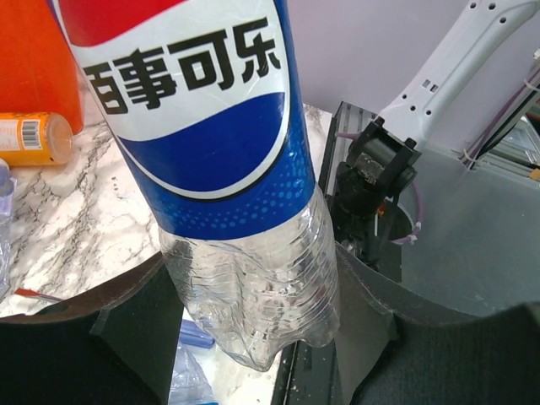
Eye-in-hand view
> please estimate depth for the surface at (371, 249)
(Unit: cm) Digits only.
47.2
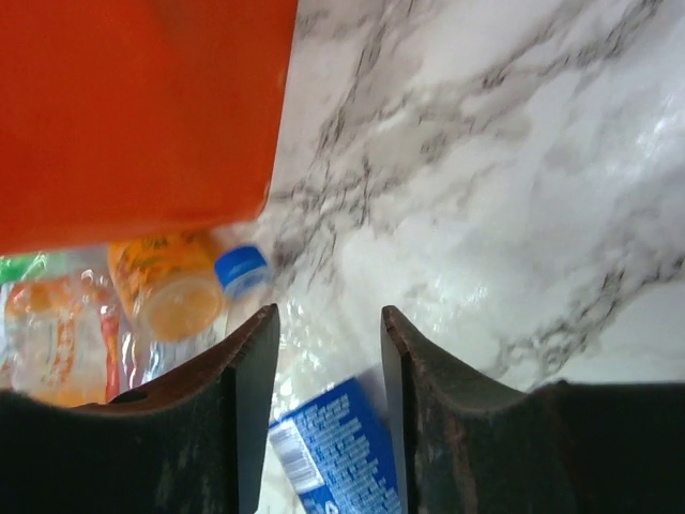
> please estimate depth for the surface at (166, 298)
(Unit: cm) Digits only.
26.0
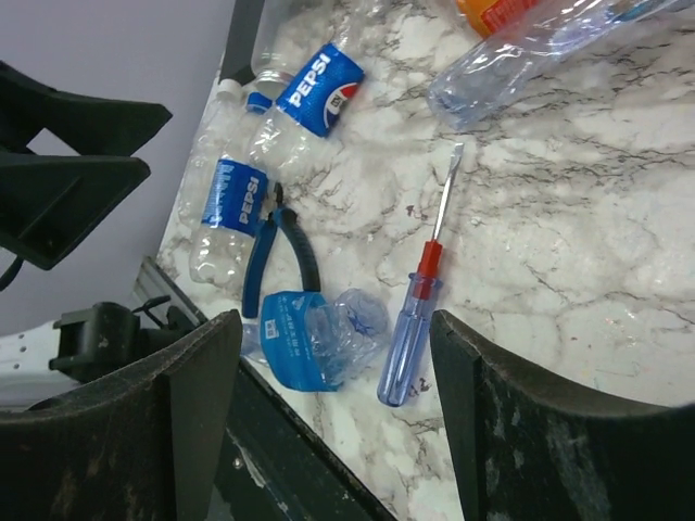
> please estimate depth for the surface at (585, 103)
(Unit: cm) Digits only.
25.8
